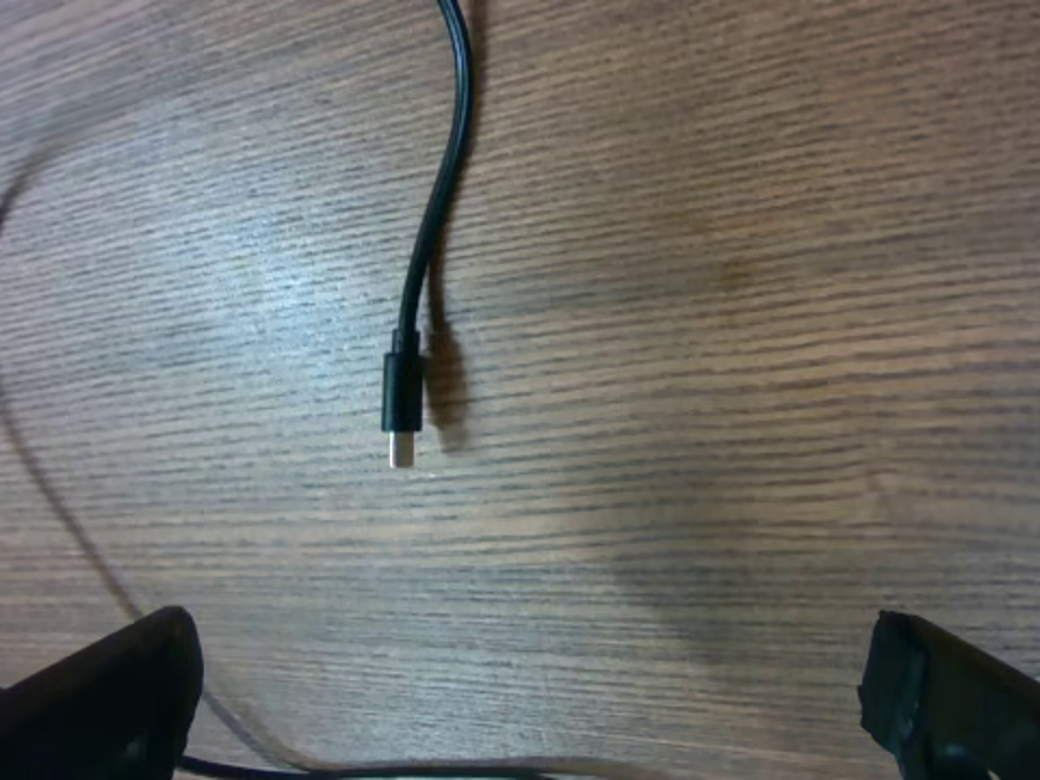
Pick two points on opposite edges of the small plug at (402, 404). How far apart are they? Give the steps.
Actual size ≈ 2.8 cm
Endpoints: (400, 467), (405, 335)
Size in the image = √((405 − 400)² + (467 − 335)²) = 132 px
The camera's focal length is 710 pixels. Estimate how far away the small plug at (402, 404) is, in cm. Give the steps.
Distance = focal length × actual size / size in the image = 710 × 2.8 / 132 = 15.1 cm
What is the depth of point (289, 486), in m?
0.164
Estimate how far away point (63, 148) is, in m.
0.171
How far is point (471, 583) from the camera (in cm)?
15.2
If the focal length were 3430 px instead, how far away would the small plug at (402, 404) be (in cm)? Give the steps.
Distance = focal length × actual size / size in the image = 3430 × 2.8 / 132 = 72.8 cm
